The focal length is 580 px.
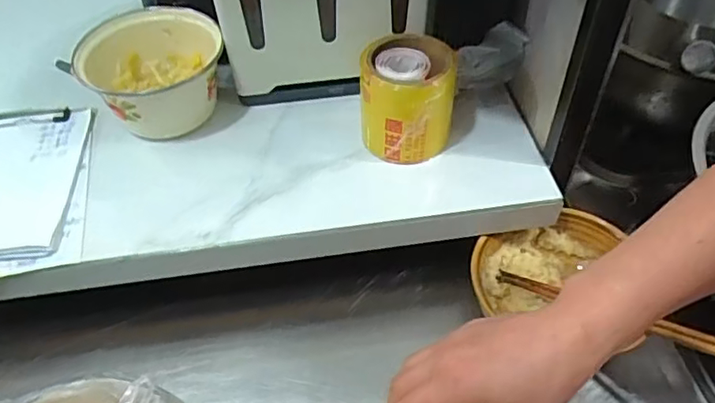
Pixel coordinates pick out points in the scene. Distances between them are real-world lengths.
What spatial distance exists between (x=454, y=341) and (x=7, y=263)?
42.9cm

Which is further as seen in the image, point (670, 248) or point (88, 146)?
point (88, 146)

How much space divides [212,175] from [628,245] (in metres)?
0.423

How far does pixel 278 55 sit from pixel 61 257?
30.8 cm

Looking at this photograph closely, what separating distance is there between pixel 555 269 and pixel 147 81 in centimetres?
51.4

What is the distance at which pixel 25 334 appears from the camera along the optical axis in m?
0.634

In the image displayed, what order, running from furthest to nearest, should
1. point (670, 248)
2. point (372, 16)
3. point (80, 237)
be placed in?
1. point (372, 16)
2. point (80, 237)
3. point (670, 248)

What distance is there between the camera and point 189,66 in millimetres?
696

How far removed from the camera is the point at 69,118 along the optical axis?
0.683 m

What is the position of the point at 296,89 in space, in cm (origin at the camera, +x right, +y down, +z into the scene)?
(-7.3, -13.3, 68.8)

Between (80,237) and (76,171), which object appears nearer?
(80,237)

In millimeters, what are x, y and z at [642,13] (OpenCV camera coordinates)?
(383, -251, 775)

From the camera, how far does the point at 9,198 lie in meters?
0.624

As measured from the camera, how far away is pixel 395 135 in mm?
600

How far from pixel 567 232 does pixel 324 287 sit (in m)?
0.276

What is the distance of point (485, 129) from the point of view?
2.175 ft

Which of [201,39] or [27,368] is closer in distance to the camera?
[27,368]

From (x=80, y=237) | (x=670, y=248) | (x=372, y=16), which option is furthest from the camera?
(x=372, y=16)

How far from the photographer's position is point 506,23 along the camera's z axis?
0.626 meters

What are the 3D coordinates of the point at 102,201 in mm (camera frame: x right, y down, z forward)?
(-270, 0, 612)

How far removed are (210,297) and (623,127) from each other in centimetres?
57.8

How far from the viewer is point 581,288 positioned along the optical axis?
1.264 ft

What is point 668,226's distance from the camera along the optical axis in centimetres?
38.7
